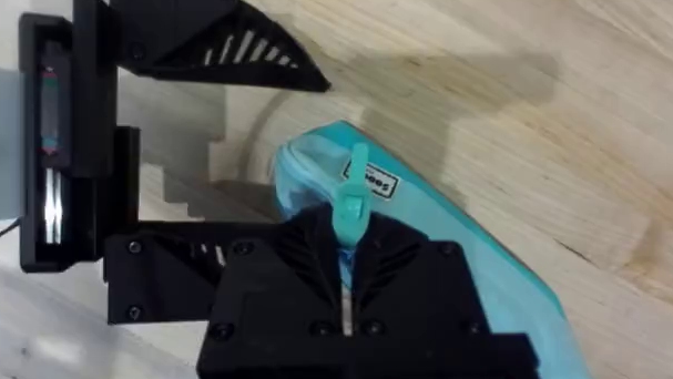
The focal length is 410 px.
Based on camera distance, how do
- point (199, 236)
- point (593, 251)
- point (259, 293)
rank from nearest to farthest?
point (259, 293)
point (199, 236)
point (593, 251)

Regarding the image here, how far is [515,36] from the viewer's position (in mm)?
261

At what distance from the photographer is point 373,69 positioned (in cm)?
27.2

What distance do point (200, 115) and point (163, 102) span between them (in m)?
0.03

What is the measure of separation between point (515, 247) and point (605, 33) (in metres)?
0.15

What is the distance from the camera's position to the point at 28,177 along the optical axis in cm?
15.4

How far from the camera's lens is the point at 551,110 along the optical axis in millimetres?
268

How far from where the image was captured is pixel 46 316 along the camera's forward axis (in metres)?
0.32

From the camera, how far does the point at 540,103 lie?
0.878ft

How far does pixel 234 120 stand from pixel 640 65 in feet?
0.89

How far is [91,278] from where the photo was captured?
314mm

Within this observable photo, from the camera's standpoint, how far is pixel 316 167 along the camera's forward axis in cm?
23.0

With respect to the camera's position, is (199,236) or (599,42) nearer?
(199,236)

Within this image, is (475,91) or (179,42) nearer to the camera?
(179,42)

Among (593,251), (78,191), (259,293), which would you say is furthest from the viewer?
(593,251)

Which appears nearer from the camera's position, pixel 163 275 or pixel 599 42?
pixel 163 275

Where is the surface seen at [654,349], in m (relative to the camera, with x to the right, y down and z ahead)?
(0.232, 0.117, 0.292)

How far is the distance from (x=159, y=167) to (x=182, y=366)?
0.518 ft

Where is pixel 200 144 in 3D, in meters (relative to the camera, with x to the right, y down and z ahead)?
(-0.097, -0.032, 0.290)

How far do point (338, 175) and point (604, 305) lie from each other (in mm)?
221

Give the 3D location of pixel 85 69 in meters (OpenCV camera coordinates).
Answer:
(-0.095, -0.046, 0.155)

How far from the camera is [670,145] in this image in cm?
26.6

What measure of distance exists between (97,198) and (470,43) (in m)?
0.23
